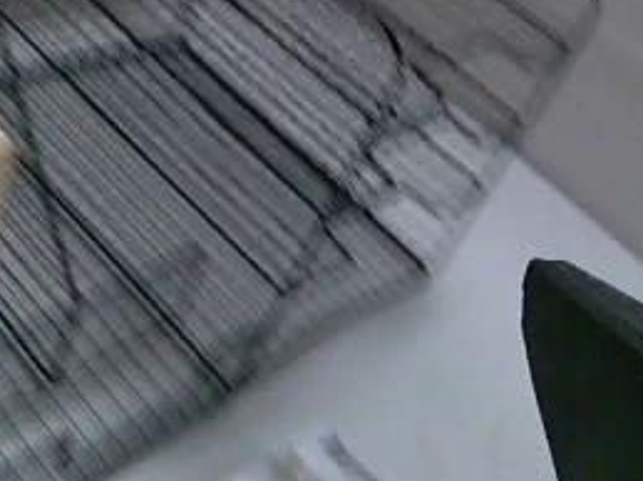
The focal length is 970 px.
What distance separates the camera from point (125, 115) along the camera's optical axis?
74.3 cm

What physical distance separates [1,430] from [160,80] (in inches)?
14.66

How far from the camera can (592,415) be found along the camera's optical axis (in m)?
0.123

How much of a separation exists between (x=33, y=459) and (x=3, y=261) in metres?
0.140

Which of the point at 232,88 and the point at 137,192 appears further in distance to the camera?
the point at 232,88

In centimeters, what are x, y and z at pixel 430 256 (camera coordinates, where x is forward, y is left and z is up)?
(76.5, -8.4, -1.2)

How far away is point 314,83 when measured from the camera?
0.883 metres

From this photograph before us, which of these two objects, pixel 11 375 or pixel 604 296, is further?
pixel 11 375

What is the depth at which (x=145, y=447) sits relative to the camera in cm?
53.6

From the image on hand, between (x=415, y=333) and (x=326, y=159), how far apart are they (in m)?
0.183

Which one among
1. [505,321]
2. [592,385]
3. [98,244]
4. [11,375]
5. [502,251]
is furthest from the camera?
[502,251]

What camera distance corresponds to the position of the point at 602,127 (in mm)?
856

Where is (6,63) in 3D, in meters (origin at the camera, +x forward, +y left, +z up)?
(0.725, 0.242, 0.136)

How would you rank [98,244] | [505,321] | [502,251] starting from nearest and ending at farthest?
1. [98,244]
2. [505,321]
3. [502,251]

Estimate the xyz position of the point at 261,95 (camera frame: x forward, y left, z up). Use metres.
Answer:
(0.836, 0.052, 0.126)

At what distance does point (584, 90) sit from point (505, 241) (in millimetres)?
156

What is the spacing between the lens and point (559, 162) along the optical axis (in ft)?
2.927

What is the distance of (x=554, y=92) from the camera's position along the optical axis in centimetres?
87.4

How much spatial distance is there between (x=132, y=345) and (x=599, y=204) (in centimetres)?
47.7

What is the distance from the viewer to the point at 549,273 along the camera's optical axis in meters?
0.140

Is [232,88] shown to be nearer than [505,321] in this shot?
No

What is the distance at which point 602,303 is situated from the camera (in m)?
0.121

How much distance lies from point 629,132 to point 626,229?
0.087 m
